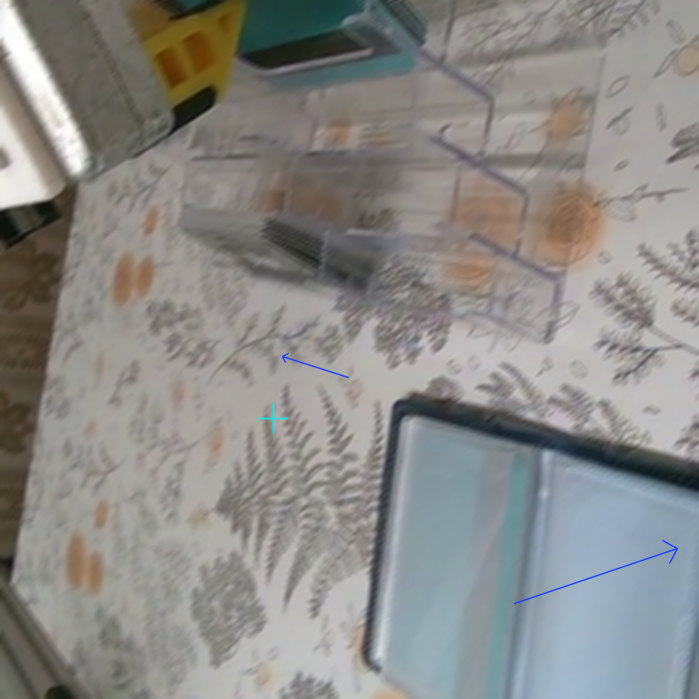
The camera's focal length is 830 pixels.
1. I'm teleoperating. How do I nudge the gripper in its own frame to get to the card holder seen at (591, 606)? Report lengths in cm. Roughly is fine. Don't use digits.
seven centimetres right, twelve centimetres down and ten centimetres forward
